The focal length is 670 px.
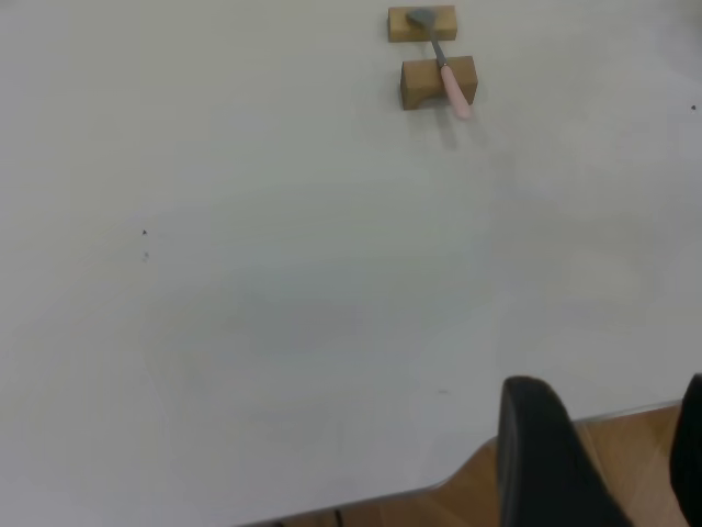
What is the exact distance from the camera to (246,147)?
1.883 ft

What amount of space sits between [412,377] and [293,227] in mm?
154

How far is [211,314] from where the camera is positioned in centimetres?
50.7

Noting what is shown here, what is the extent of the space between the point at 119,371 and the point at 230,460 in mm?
106

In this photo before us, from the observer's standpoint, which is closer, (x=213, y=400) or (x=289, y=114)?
(x=213, y=400)

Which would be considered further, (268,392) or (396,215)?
(396,215)

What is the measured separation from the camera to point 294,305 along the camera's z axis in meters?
0.51

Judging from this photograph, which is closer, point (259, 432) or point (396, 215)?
point (259, 432)

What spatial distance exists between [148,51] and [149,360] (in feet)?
0.99

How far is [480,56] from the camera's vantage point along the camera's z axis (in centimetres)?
61.9

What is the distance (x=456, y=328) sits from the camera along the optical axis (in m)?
0.50

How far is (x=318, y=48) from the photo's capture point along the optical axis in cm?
62.4

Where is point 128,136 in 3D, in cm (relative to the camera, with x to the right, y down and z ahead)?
(-19.6, -11.5, 57.9)

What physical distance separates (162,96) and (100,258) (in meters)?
0.16

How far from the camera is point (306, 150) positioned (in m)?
0.57

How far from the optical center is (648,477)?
1.25m

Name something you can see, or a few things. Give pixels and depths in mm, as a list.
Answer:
- pink spoon (444, 66): 566 mm

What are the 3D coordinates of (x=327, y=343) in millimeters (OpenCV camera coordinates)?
(-23, 53, 497)
